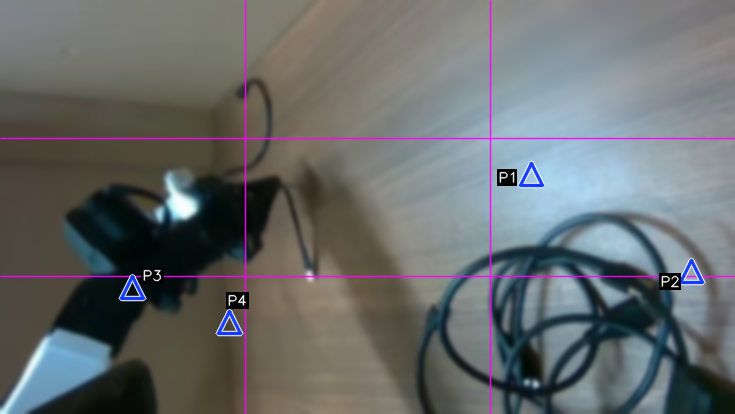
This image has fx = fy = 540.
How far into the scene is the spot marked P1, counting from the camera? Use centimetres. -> around 39.0 cm
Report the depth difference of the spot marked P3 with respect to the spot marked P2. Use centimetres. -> around 22.0 cm
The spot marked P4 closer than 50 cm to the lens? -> nope
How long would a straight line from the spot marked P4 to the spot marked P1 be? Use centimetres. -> around 71.4 cm
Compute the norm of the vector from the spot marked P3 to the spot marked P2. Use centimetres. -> around 45.8 cm
